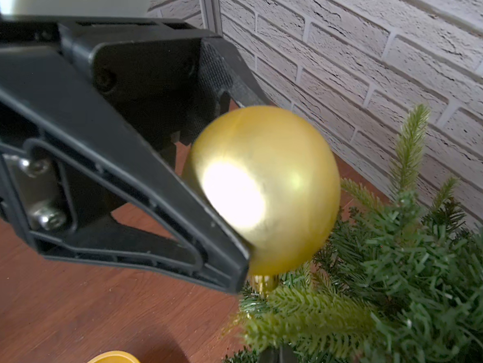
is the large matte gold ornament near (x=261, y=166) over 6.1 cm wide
no
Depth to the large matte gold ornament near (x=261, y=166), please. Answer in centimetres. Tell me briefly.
Roughly 8.5 cm from the viewpoint.
